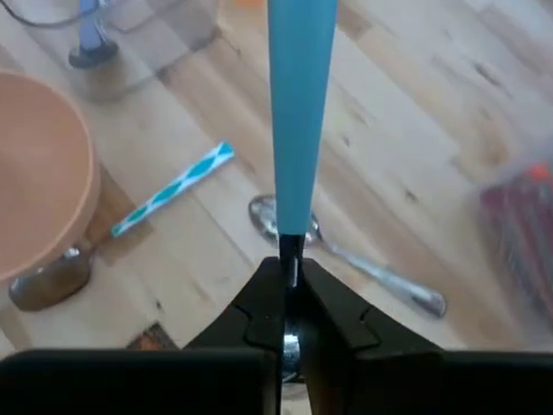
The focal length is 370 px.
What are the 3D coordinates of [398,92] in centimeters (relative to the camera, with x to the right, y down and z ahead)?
(11.7, -11.0, 36.6)

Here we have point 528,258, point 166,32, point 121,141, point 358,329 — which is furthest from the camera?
point 166,32

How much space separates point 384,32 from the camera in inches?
15.11

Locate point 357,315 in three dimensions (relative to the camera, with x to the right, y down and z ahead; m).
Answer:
(0.015, 0.020, 0.071)

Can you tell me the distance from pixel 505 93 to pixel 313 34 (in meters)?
0.397

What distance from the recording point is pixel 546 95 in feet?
1.265

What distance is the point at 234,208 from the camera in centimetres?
31.6

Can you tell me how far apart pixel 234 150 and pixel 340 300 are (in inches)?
10.49

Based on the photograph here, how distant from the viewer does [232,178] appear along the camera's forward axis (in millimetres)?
322

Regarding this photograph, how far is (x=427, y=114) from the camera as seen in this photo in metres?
0.363

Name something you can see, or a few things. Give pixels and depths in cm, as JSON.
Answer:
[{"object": "blue-handled spoon", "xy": [134, 213], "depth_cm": 29.2}, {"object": "metal spoon", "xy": [347, 254], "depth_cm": 31.6}]

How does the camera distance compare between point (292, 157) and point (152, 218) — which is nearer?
point (292, 157)

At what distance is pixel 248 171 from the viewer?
0.326m

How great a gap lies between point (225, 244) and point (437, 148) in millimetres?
215

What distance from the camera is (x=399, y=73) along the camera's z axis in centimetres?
37.3

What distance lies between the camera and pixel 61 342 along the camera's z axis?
0.889 feet

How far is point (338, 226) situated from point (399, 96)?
146mm

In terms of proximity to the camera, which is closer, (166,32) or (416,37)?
(166,32)
